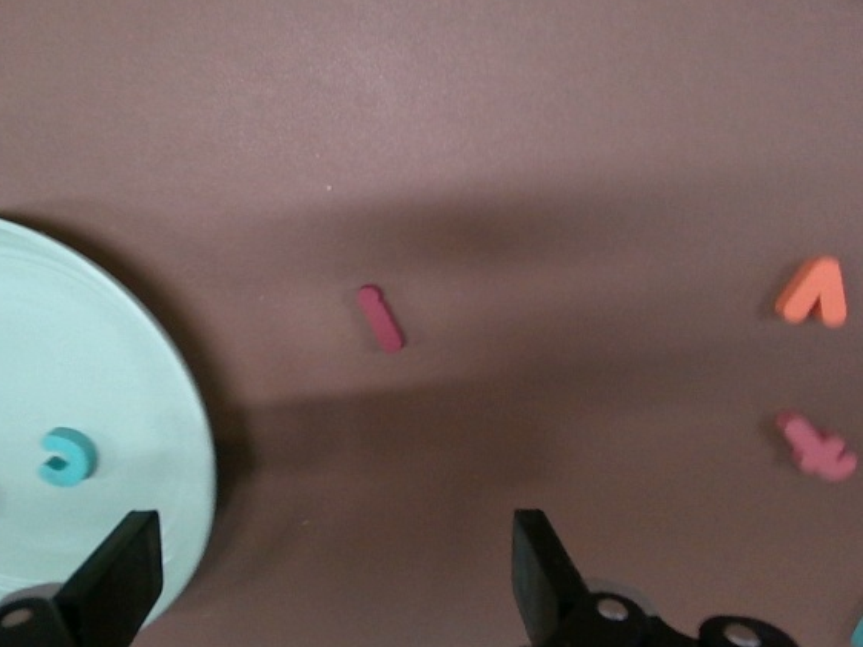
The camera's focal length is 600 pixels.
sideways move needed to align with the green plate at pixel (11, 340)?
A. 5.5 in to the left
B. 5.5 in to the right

A

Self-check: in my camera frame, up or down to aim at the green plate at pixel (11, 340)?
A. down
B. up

B

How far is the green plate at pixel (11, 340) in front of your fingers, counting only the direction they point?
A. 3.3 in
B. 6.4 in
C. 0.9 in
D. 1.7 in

A

